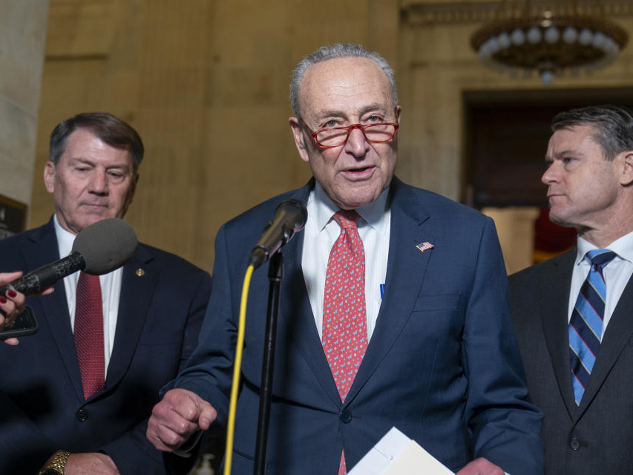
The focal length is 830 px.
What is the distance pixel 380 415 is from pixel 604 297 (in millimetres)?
1320

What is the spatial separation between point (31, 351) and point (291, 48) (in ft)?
19.7

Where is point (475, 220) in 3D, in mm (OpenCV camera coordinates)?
(443, -49, 2305)

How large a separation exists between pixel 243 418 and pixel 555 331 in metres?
1.34

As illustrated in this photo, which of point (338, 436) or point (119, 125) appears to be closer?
point (338, 436)

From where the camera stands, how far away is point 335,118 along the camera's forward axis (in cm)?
229

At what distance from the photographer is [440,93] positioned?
8355 mm

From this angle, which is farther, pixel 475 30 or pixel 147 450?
pixel 475 30

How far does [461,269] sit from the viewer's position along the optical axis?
2.23m

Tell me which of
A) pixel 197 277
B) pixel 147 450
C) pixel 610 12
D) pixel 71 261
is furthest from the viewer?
pixel 610 12

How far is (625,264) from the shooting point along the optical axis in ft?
10.3

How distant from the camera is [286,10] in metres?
8.45

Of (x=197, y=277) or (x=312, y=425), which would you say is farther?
(x=197, y=277)

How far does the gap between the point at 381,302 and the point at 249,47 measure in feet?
22.0

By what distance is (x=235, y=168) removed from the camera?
8366 millimetres

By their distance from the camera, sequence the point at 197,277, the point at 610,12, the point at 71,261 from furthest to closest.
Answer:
the point at 610,12
the point at 197,277
the point at 71,261

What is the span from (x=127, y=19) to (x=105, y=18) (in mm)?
306

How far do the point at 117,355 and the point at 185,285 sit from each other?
0.41m

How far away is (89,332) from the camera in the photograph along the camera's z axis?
9.68ft

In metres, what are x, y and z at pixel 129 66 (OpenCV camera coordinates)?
(-1.96, -1.80, 8.74)

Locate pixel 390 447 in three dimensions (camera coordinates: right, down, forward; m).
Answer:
(0.17, 0.48, 1.89)

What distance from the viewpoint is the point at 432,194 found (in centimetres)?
245

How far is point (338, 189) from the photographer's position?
7.46ft
